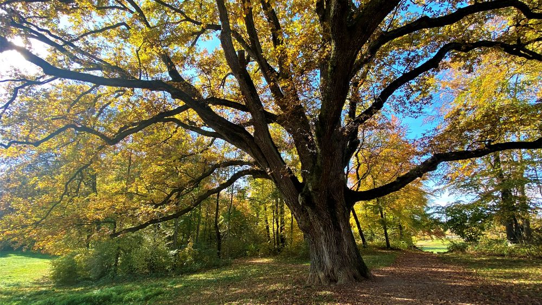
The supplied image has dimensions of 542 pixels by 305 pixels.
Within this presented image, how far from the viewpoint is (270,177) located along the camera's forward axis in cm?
663

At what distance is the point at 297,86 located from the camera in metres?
4.92

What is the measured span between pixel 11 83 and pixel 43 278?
13950 millimetres

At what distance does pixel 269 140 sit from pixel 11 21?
6.26 m

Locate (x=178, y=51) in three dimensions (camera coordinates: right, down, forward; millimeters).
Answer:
(-2886, -3130, 6820)

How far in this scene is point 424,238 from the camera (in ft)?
58.1

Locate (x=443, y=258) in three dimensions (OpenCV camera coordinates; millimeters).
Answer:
(8784, 5406, 11180)

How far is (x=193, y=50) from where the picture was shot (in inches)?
274

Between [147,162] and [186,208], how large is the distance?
2.69 metres

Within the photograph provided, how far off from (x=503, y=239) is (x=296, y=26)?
1621 cm

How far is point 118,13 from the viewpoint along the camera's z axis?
6.76 metres

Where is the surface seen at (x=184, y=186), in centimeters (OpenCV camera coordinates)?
(-338, 133, 855)

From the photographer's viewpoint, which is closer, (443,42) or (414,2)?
(414,2)

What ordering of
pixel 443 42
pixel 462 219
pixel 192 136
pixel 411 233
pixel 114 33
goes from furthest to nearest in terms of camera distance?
1. pixel 411 233
2. pixel 462 219
3. pixel 192 136
4. pixel 114 33
5. pixel 443 42

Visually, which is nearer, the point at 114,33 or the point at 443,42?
the point at 443,42

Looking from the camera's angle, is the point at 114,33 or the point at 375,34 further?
the point at 114,33

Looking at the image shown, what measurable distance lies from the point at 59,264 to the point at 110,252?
2.68 m

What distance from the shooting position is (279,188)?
5.91 meters

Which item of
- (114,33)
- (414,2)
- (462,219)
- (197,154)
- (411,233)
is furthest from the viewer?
(411,233)

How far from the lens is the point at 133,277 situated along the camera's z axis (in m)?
11.2

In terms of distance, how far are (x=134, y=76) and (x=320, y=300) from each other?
6.98 metres

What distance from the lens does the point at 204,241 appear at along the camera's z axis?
66.5ft

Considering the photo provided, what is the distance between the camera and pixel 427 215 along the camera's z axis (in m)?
15.6
